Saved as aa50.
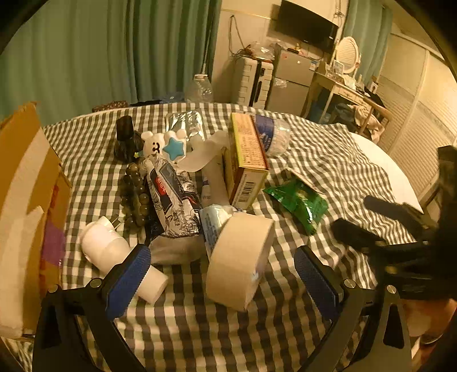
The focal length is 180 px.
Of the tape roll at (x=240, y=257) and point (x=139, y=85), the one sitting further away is point (x=139, y=85).
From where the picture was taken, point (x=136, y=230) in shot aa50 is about 7 inches away.
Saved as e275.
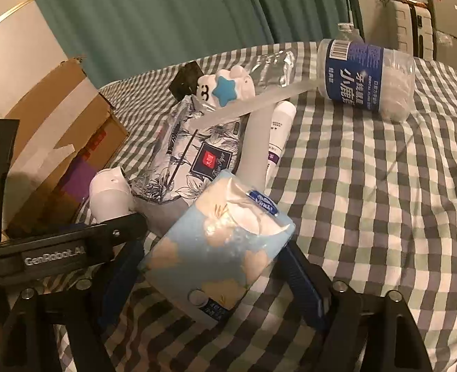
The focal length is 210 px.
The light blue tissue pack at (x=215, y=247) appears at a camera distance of 4 inches.
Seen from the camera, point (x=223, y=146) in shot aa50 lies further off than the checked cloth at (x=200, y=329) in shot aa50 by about 5 inches.
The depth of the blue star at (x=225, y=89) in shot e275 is 7 inches.
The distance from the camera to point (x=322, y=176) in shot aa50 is 10 inches.
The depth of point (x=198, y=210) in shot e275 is 4 inches.
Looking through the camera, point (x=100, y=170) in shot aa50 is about 8 inches away.
